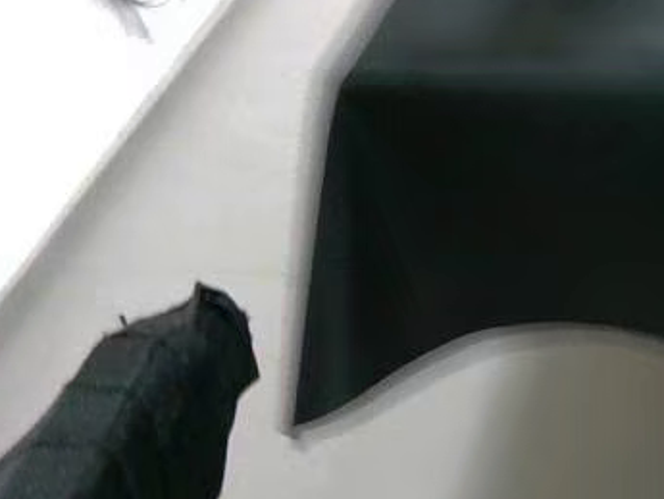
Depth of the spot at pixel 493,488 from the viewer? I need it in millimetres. 772 mm.
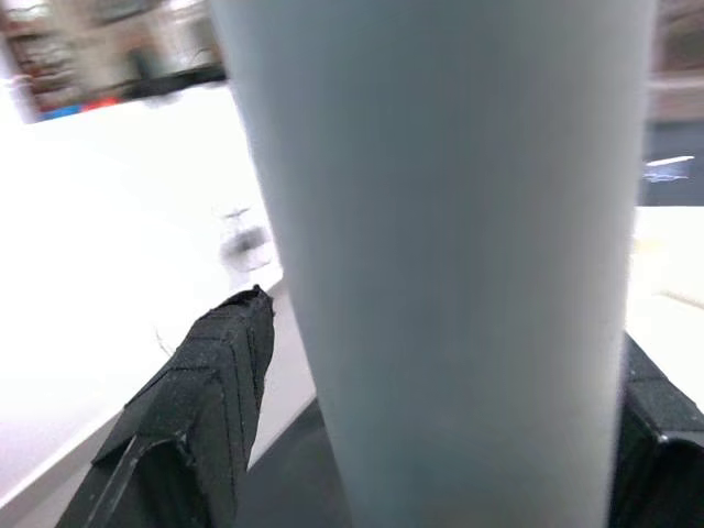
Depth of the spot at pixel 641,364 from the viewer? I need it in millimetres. 69 mm.
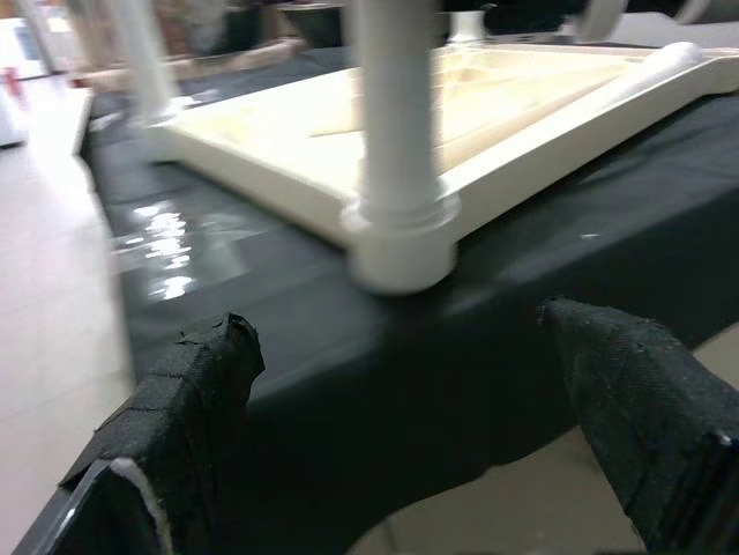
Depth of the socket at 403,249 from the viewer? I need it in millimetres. 203 mm.
